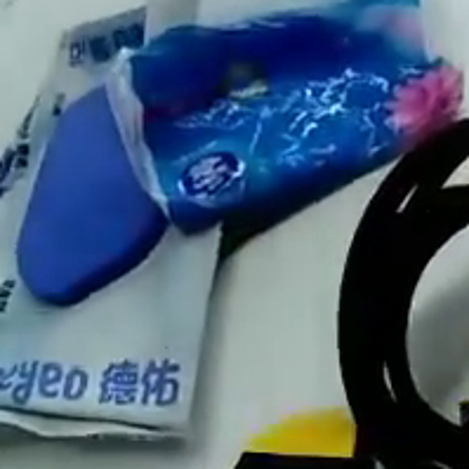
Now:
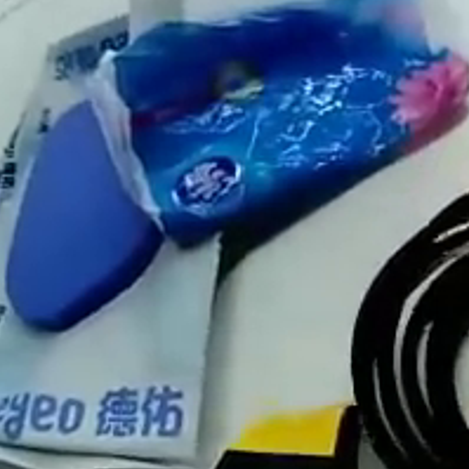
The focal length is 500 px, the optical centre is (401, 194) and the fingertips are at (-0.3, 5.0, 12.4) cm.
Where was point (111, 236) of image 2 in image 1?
[120, 221]
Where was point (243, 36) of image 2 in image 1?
[251, 39]
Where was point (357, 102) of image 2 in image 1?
[354, 106]
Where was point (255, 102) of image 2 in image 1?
[260, 102]
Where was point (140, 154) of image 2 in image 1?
[150, 145]
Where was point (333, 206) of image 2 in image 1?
[327, 201]
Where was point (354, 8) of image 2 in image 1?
[357, 15]
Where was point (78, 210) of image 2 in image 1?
[89, 195]
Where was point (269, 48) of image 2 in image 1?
[275, 52]
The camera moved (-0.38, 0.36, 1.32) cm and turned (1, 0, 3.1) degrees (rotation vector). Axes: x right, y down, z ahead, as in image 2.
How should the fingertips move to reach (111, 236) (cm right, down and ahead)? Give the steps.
In image 1: (120, 221)
Lens distortion: large, but it mostly cancels out here
Corrected for the turn = (120, 221) rotated by (-1, 0, -3.1) degrees = (122, 245)
Parallax in x = 122 − 111 = 11 px
Pixels from centre = 122 − 401 = -279 px
Depth = (focal length × move right − pixels from centre × move ahead) / parallax = (500 × (-0.38) − (-279) × 1.32) / 11 = (-190 − (-368.28)) / 11 = 178.28 / 11 = 16.2 cm
Right of the camera ≈ -10.7 cm
Down from the camera ≈ 1.6 cm
Offset = (right, down, depth) − fingertips = (-10.7, 1.6, 16.2) − (-0.3, 5.0, 12.4) = (-10.4, -3.4, 3.8) cm
If I closed now, would that point be between the fingertips? no
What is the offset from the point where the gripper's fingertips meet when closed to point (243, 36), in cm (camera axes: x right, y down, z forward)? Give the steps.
In image 1: (251, 39)
Lens distortion: large, but it mostly cancels out here
Corrected for the turn = (251, 39) rotated by (-1, 0, -3.1) degrees = (244, 57)
Parallax in y = 57 − 36 = 21 px
Pixels from centre = 57 − 194 = -137 px
Depth = (focal length × move down − pixels from centre × move ahead) / parallax = (500 × 0.36 − (-137) × 1.32) / 21 = (180 − (-180.84)) / 21 = 360.84 / 21 = 17.2 cm
Right of the camera ≈ -5.8 cm
Down from the camera ≈ -5.8 cm
Offset = (right, down, depth) − fingertips = (-5.8, -5.8, 17.2) − (-0.3, 5.0, 12.4) = (-5.5, -10.8, 4.8) cm
If I closed now, would that point be between the fingertips? no
